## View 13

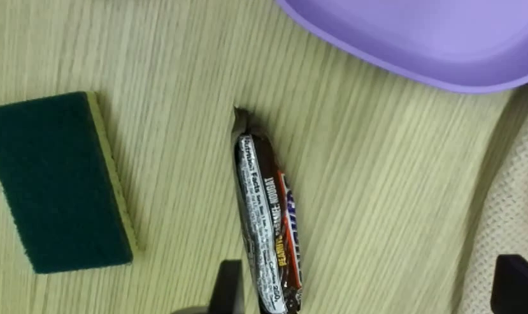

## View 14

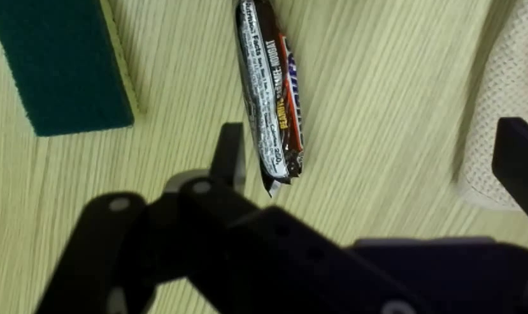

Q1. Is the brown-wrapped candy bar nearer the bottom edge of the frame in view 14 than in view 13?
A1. no

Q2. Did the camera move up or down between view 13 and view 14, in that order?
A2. down

